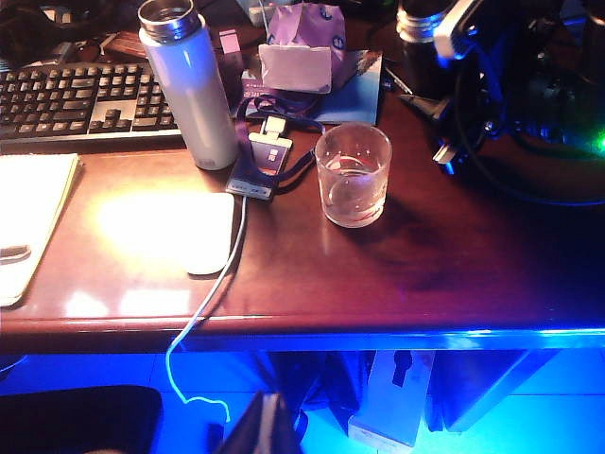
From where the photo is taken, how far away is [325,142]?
46.3 cm

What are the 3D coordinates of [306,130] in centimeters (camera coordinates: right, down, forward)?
(-0.5, -13.6, 59.4)

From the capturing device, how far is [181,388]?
1213 mm

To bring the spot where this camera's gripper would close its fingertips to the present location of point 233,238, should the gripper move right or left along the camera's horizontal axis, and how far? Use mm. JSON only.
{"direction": "left", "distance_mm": 79}

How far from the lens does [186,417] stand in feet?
3.88

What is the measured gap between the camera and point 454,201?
1.661 ft

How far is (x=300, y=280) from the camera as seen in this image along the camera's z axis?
462 mm

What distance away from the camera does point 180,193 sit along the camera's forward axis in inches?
21.48

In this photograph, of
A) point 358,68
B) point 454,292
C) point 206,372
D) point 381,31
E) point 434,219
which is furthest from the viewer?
point 206,372

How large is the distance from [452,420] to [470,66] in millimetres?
943

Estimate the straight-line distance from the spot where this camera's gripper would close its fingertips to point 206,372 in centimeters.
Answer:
122.7

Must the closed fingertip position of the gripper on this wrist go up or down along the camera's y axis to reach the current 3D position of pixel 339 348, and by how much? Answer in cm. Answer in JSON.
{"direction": "down", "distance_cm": 9.0}

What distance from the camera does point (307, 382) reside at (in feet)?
3.20

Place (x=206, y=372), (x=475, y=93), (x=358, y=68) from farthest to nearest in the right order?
(x=206, y=372), (x=358, y=68), (x=475, y=93)

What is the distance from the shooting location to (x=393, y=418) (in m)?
0.93

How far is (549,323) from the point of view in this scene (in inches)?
16.47

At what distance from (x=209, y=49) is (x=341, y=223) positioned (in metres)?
0.23

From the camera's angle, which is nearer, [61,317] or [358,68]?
[61,317]

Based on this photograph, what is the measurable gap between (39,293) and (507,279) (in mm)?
504

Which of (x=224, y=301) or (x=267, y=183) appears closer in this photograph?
(x=224, y=301)

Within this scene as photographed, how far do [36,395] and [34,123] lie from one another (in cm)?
43.2

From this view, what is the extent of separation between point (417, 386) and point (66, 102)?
859mm

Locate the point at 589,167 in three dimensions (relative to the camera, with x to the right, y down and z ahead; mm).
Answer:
(338, -73, 523)

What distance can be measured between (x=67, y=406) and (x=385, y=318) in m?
0.56

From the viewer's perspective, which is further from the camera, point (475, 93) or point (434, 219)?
point (434, 219)

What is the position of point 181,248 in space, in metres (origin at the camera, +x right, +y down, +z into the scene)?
(-0.147, 0.023, 0.489)

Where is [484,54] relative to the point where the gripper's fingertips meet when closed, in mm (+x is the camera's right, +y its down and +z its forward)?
(148, -177, 250)
